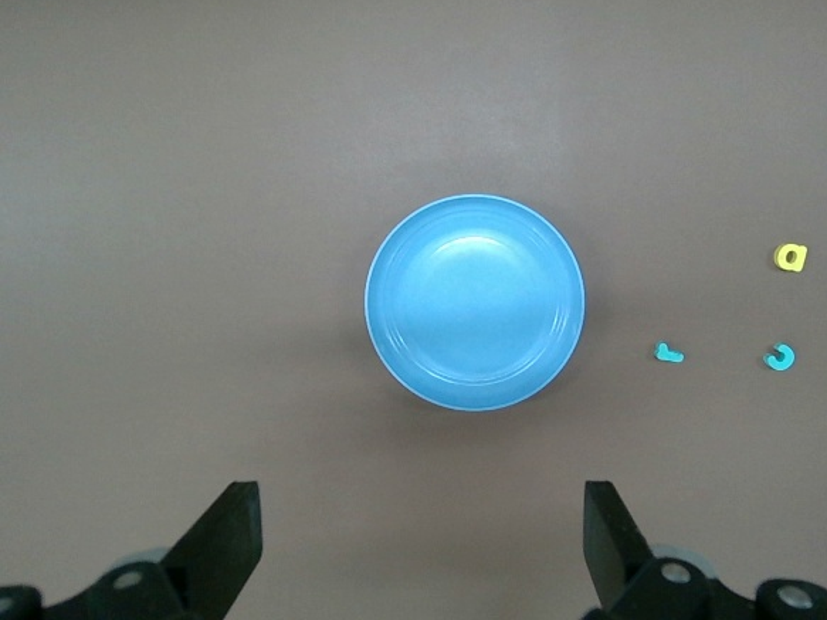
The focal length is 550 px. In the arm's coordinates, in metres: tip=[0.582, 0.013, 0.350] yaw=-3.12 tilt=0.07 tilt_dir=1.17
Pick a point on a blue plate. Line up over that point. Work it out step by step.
Blue plate: at (474, 285)
Spot straight below the gripper: (458, 295)
Offset right in the image ≈ 0.014 m
Offset up in the image ≈ 0.008 m
Image right, in the arm's axes = (cos(yaw), sin(yaw)) = (cos(-3.12), sin(-3.12)) = (-1.000, -0.022)
Image up, in the arm's axes = (-sin(yaw), cos(yaw)) = (0.022, -1.000)
Move = offset right × image right + offset up × image up = 0.014 × (-1.000, -0.022) + 0.008 × (0.022, -1.000) = (-0.014, -0.008) m
New position = tip + move = (0.582, 0.013) + (-0.014, -0.008) = (0.568, 0.005) m
Length of the move = √((-0.014)² + (-0.008)²) = 0.016 m
Lined up already (within 0.02 m)? 0.016 < 0.02, so yes
